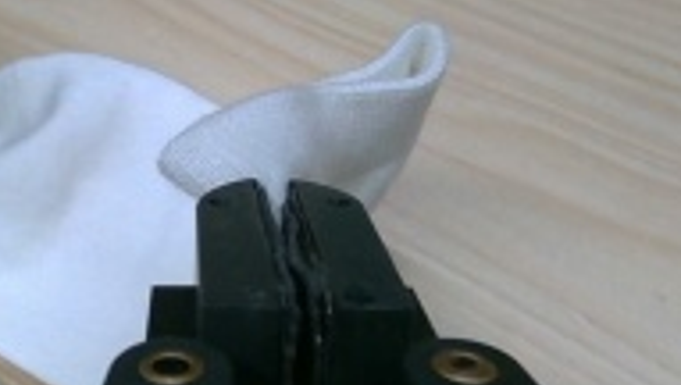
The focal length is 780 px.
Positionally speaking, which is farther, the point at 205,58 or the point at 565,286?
the point at 205,58

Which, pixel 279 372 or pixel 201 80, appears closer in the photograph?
pixel 279 372

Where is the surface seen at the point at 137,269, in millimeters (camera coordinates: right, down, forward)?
(-47, 18, 176)

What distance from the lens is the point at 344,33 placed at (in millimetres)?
221

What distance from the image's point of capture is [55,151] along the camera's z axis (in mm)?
186

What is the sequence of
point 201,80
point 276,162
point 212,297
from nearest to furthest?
point 212,297 < point 276,162 < point 201,80

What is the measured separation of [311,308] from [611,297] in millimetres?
116

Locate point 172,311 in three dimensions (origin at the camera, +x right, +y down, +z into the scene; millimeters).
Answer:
(-19, 13, 85)

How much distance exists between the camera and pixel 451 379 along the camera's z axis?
0.068 metres

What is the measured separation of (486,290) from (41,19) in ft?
0.491

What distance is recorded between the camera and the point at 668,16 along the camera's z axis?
0.226 m

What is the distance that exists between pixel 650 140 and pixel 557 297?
51 millimetres

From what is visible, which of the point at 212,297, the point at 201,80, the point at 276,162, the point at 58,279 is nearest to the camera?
the point at 212,297

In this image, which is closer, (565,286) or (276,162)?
(276,162)

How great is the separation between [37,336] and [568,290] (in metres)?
0.117

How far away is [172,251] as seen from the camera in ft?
0.587

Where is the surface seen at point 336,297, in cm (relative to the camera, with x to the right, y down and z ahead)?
(-0.1, 1.0, 7.3)

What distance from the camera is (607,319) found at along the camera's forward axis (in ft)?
0.573

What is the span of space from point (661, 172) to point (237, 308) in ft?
0.496

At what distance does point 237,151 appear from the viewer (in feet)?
0.332

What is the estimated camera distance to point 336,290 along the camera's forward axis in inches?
2.90

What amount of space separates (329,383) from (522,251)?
117 millimetres

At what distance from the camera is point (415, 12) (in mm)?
226
